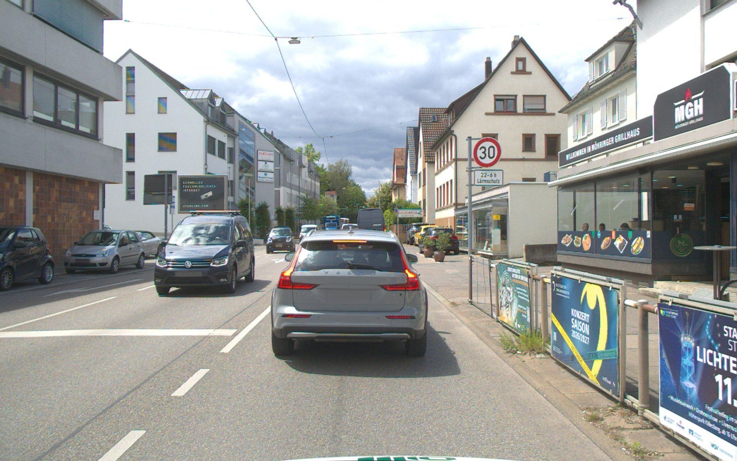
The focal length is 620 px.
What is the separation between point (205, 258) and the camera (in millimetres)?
14083

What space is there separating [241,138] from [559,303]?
6176 cm

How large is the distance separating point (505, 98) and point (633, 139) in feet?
92.2

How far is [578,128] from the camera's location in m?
34.8

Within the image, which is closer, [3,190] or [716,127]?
[716,127]

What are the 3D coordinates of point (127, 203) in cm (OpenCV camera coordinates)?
(-2189, -196, 5489)

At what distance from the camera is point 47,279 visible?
17249 mm

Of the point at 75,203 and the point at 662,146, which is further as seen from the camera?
the point at 75,203

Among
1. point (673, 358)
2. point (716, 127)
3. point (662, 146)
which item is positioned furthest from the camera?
point (662, 146)

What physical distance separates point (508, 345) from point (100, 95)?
82.2 ft

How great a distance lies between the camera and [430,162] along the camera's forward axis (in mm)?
57216

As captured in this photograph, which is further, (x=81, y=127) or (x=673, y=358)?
(x=81, y=127)

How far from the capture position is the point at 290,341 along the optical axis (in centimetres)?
683

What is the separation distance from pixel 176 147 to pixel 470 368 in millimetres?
51932

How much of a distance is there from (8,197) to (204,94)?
3689 centimetres

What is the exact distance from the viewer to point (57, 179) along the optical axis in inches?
958

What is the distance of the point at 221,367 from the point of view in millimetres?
6811

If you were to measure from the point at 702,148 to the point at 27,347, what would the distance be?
11153mm

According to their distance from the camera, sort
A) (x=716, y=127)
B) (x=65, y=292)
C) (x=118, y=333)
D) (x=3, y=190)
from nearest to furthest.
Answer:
(x=118, y=333) → (x=716, y=127) → (x=65, y=292) → (x=3, y=190)

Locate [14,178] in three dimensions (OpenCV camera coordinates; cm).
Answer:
(-1261, -160, 2170)

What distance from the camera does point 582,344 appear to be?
6.22 meters

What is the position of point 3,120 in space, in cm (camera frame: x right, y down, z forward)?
(-1212, -331, 2024)

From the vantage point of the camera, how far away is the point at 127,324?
390 inches
